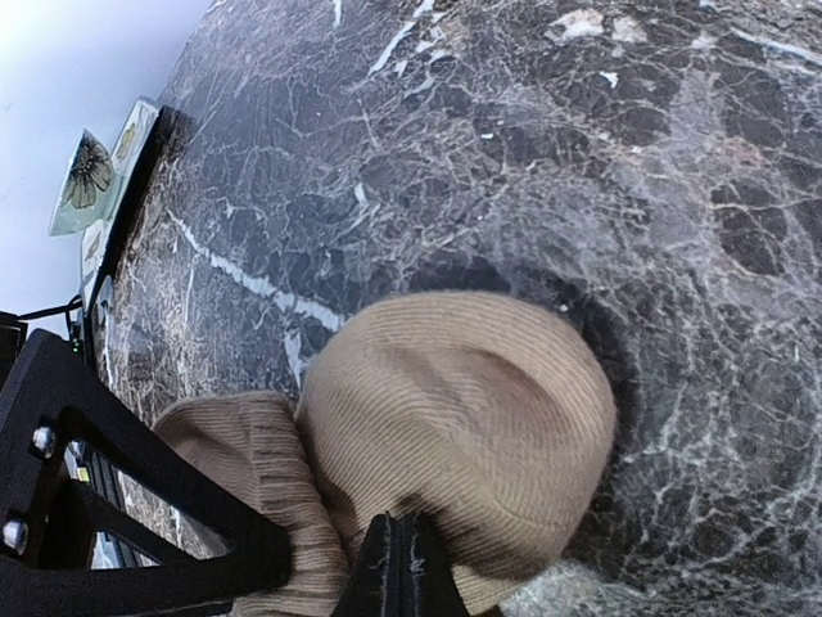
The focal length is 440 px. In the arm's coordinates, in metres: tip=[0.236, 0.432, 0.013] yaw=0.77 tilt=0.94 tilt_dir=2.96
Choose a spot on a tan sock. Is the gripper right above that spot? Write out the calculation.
Tan sock: at (463, 411)
Spot straight below the gripper: (416, 528)
Gap right in the picture ≈ 0.021 m
Gap up in the picture ≈ 0.029 m
Picture right, in the arm's axes = (cos(yaw), sin(yaw)) = (cos(0.77), sin(0.77)) = (0.718, 0.696)
Picture up, in the arm's axes = (-sin(yaw), cos(yaw)) = (-0.696, 0.718)
Move = gap right × picture right + gap up × picture up = 0.021 × (0.718, 0.696) + 0.029 × (-0.696, 0.718) = (-0.005, 0.035) m
Target = tip + move = (0.236, 0.432) + (-0.005, 0.035) = (0.231, 0.467) m
Distance to move = √((-0.005)² + 0.035²) = 0.035 m
Lined up (within 0.02 m)? 0.035 ≥ 0.02, so no
